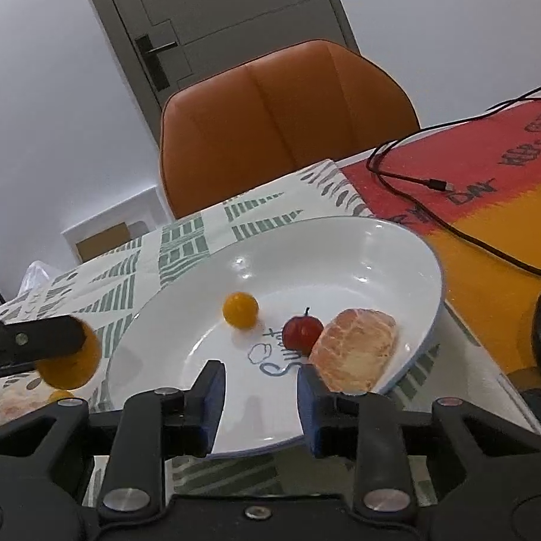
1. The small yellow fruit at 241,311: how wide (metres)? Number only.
0.02
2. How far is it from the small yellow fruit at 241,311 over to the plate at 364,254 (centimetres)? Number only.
9
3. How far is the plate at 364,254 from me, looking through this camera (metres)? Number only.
0.28
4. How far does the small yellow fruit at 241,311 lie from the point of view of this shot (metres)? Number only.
0.28
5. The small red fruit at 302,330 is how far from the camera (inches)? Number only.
9
